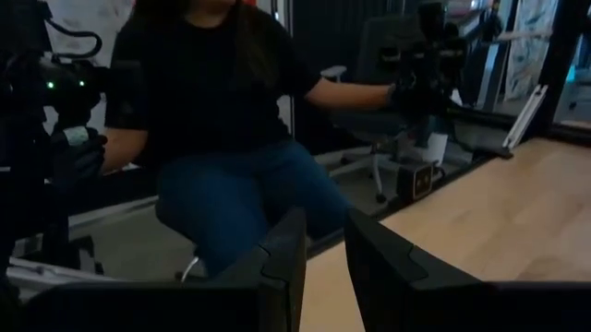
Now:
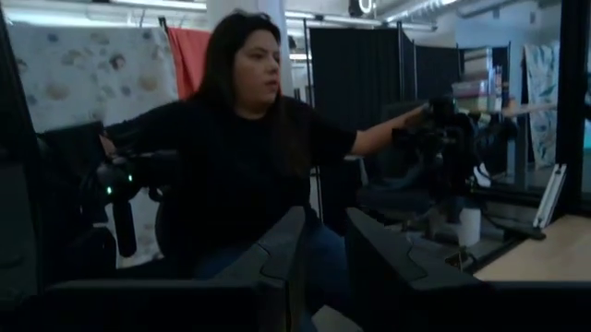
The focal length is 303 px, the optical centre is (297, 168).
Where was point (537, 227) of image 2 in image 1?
[506, 147]
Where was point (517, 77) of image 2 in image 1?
[508, 0]
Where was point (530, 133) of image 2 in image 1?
[507, 62]
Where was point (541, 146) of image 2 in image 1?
[514, 77]
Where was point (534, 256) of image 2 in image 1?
[500, 173]
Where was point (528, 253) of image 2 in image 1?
[496, 170]
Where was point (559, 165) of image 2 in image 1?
[540, 86]
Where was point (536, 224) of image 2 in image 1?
[505, 144]
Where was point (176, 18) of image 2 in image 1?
out of view
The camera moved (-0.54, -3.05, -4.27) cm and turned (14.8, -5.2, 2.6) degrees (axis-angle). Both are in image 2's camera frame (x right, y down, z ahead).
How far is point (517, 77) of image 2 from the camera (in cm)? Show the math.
In image 1: (508, 0)
Lens distortion: small
Without the rotation = (508, 0) rotated by (-14.8, 5.2, -2.6) degrees = (520, 75)
Parallax in x = 520 - 517 = 3 px, too small to triangulate
Estimated depth ≈ 342.1 cm
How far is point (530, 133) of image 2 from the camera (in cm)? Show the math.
In image 1: (507, 62)
Lens distortion: small
Without the rotation = (507, 62) rotated by (-14.8, 5.2, -2.6) degrees = (533, 130)
Parallax in x = 533 - 530 = 3 px, too small to triangulate
Estimated depth ≈ 356.8 cm
